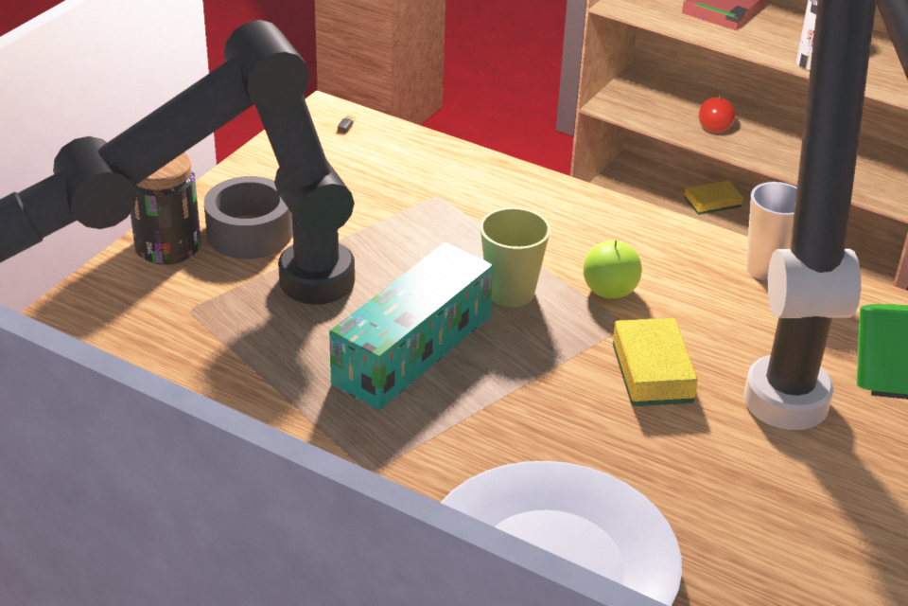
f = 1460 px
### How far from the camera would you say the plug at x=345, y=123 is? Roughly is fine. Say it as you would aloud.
One hundred ninety-three centimetres

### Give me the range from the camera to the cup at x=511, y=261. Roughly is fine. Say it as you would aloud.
One hundred sixty centimetres

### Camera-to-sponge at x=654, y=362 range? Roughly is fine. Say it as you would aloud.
One hundred fifty-three centimetres

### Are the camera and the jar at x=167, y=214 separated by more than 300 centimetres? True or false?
False

